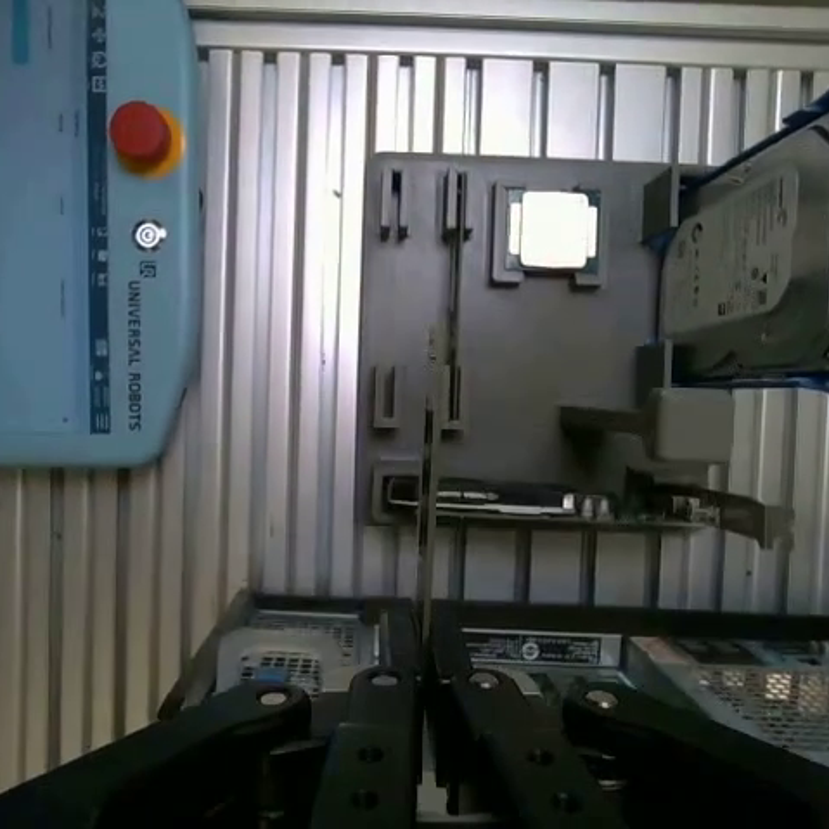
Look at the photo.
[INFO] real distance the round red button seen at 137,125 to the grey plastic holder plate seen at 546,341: 24.7 centimeters
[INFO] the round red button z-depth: 33.7 centimeters
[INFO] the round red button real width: 3.0 centimeters
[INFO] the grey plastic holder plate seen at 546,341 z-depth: 39.5 centimeters
